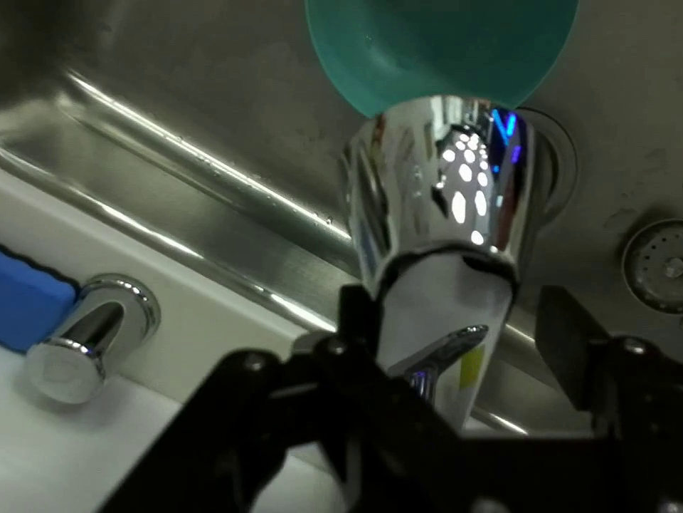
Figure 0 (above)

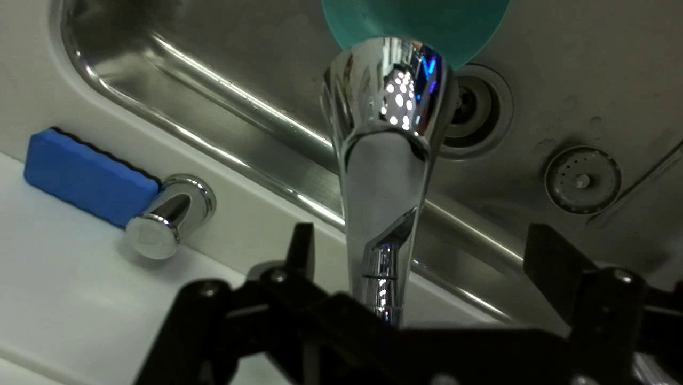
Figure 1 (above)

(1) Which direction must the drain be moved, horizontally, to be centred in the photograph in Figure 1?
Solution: Left.
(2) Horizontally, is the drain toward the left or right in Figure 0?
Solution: Right.
